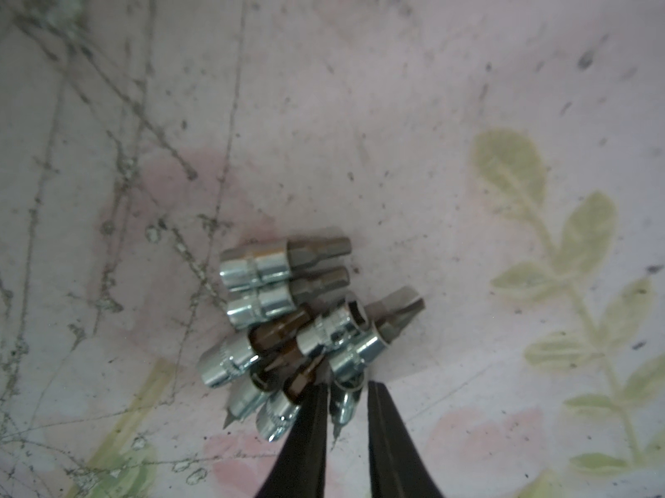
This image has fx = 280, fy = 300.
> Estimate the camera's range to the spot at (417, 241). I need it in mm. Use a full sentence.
The distance between the lens and the spot at (417, 241) is 76 millimetres.
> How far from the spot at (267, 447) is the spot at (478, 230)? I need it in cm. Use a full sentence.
In the real scene, the spot at (478, 230) and the spot at (267, 447) are separated by 11.7 centimetres, point to point.
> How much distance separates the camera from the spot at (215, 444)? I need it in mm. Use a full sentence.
The z-distance from the camera to the spot at (215, 444) is 122 millimetres.
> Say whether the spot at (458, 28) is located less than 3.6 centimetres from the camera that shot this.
no
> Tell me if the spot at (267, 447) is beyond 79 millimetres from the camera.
yes
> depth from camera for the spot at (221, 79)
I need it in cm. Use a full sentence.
Seen from the camera, the spot at (221, 79) lies at a depth of 6.2 centimetres.
